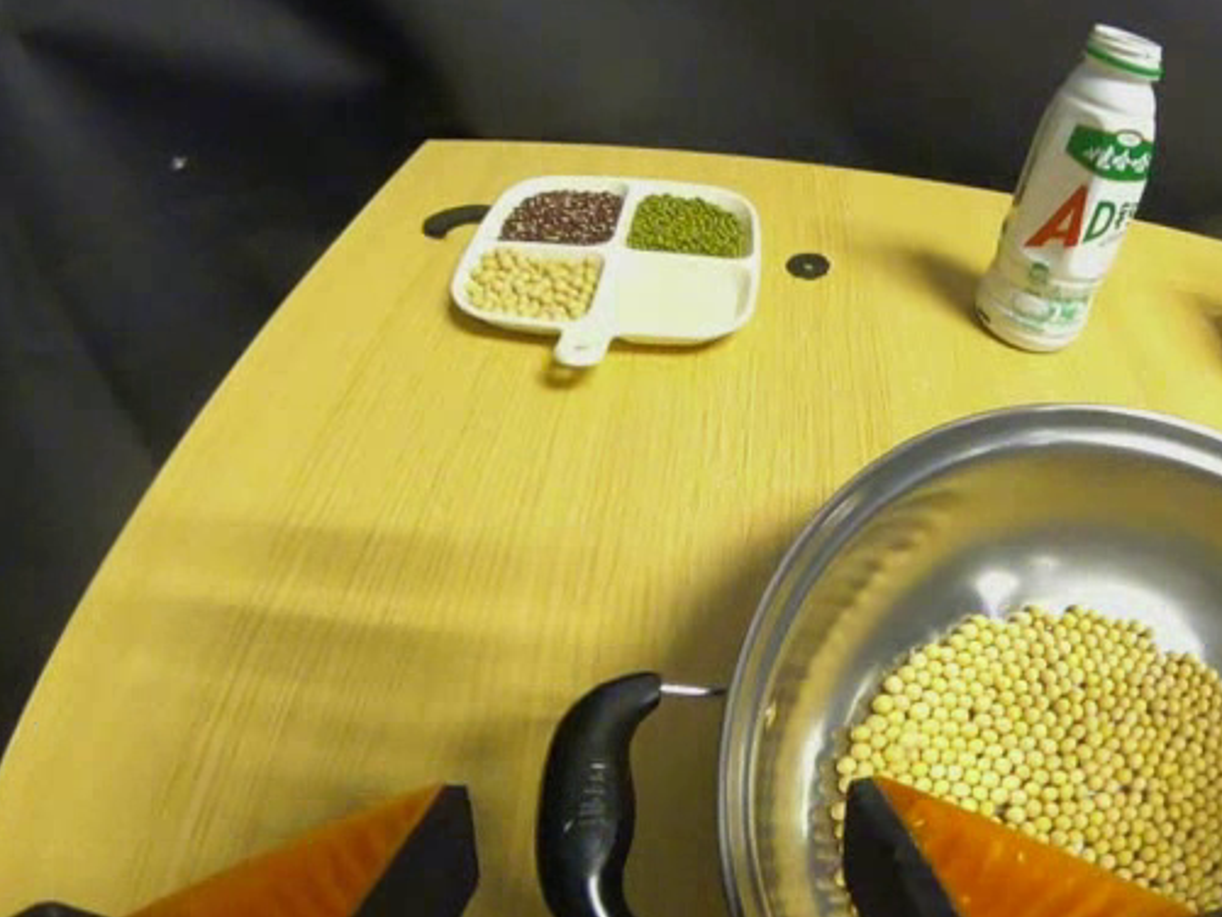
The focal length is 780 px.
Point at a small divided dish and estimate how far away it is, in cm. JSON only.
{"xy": [674, 298], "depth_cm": 39.3}
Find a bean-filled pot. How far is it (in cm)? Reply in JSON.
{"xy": [1054, 506], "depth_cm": 25.9}
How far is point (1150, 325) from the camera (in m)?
0.43
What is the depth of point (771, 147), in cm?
61.3
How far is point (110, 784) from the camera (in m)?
0.20
